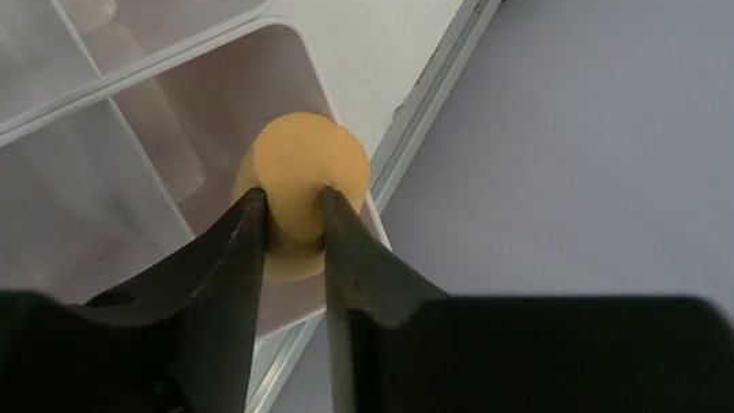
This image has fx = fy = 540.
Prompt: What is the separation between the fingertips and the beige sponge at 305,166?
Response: 12 millimetres

